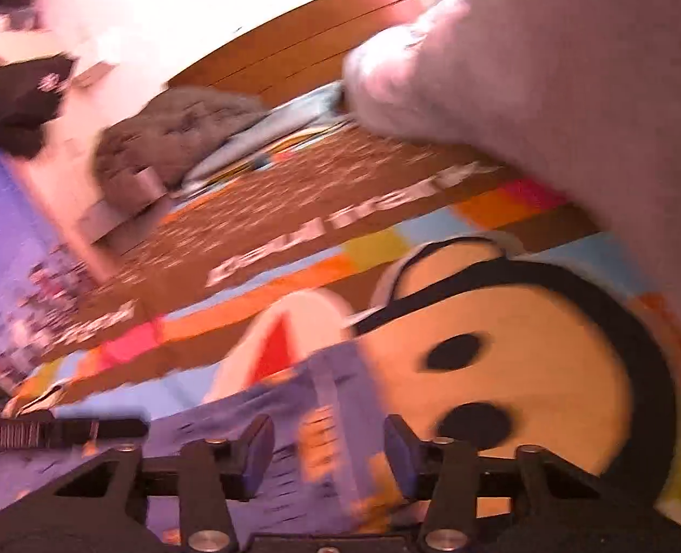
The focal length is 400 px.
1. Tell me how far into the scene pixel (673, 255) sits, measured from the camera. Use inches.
roughly 5.2 in
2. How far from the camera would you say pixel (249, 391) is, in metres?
roughly 0.279 m
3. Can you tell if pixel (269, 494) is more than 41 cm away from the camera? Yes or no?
no
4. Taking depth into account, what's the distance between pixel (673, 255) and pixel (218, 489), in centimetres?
roughly 18.7 cm
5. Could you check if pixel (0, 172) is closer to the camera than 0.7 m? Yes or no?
no
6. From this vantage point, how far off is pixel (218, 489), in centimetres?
roughly 6.6 cm
